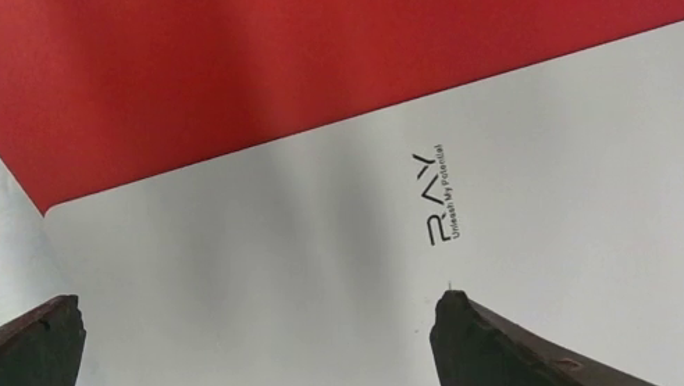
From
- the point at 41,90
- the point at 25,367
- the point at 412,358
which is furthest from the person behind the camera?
the point at 412,358

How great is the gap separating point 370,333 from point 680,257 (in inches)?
5.89

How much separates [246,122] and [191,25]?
4.1 centimetres

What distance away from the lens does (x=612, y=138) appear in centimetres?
27.8

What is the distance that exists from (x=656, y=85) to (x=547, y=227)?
7.5 cm

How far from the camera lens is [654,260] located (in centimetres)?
29.6

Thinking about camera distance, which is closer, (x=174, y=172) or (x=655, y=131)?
(x=174, y=172)

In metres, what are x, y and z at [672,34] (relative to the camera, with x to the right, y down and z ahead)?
(0.136, -0.066, 0.277)

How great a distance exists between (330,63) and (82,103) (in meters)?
0.09

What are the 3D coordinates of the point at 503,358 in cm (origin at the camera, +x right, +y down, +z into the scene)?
(2.8, 3.0, 10.9)

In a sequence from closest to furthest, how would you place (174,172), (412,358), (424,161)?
(174,172) < (424,161) < (412,358)

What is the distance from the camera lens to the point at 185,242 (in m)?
0.23

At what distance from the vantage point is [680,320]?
1.002ft

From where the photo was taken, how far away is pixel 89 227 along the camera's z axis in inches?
8.80

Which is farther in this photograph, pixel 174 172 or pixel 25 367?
pixel 174 172

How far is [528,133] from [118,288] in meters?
0.18

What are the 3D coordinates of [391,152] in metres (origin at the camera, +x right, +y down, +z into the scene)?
(0.019, -0.016, 0.250)

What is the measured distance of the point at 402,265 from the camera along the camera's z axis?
266 millimetres

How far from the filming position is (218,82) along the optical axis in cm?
22.4

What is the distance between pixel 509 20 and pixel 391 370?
0.16 metres

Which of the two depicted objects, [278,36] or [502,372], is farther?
[278,36]

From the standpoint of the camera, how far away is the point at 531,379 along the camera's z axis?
9.8cm

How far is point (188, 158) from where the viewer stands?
8.94 inches
